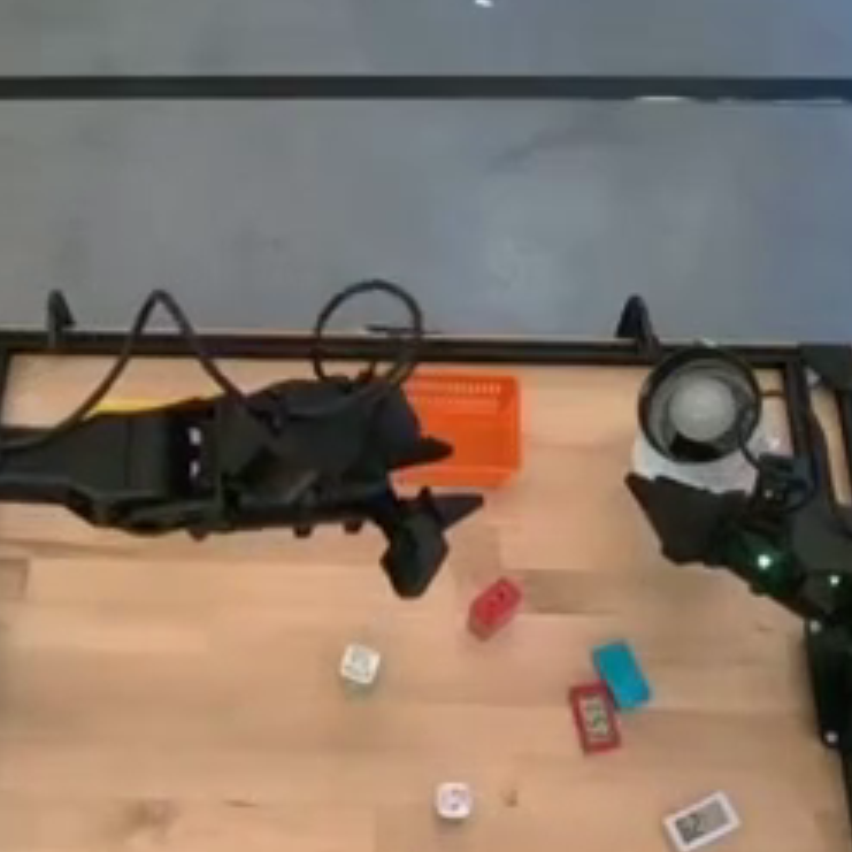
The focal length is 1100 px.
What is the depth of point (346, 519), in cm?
76.9
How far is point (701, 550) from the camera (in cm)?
88.1
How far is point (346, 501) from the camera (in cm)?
75.6
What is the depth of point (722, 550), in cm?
92.9
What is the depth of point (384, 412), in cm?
72.2
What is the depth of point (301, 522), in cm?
75.1
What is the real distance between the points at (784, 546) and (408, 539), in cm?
35.8
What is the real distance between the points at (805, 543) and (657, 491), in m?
0.147
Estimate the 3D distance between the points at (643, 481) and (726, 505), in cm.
8.6
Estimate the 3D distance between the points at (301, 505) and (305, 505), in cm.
0.2
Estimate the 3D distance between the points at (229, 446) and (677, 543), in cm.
39.9
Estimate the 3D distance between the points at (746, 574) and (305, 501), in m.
0.407
